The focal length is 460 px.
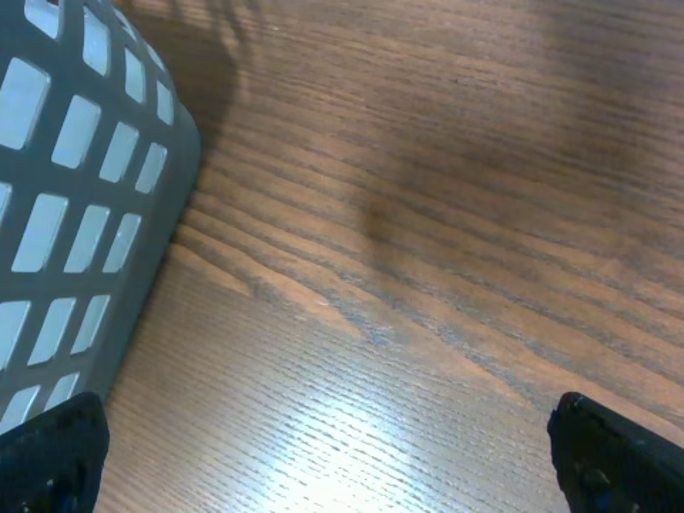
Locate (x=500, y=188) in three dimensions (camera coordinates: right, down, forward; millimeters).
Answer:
(70, -30, 206)

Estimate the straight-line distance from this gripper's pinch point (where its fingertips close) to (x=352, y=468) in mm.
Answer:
128

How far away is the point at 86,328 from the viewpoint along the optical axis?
0.18 metres

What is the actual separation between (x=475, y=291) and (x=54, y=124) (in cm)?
16.7

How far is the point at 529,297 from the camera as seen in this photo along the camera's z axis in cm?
20.0

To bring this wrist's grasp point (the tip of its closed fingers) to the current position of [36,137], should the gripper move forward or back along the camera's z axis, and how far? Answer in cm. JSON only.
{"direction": "forward", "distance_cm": 2.5}

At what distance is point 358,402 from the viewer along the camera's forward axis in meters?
0.21

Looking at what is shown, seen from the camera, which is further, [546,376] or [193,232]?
[193,232]

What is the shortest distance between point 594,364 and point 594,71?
125mm

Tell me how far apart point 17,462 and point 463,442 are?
0.562ft

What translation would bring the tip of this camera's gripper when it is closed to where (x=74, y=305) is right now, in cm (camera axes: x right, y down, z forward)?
(-9.2, -1.6, 6.9)

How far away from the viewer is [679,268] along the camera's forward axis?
0.19 m

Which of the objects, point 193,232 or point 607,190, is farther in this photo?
point 193,232

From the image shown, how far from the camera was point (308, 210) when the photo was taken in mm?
222

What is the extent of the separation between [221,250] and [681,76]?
216 mm

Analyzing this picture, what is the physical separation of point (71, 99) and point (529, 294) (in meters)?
0.18

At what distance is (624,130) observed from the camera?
19.9 cm

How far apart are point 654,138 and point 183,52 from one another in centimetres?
22.8

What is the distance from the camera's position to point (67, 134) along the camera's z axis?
131mm

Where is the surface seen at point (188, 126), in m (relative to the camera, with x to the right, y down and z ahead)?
(-0.070, -0.060, 0.209)

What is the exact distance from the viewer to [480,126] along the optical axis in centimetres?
21.1

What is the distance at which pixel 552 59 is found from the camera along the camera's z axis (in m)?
0.21

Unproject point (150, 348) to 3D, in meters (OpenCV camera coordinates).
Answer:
(-0.097, 0.047, 0.230)

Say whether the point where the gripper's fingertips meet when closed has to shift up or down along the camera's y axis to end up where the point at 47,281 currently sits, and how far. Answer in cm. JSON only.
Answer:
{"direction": "up", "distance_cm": 2.6}

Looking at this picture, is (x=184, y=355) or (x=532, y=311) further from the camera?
(x=184, y=355)
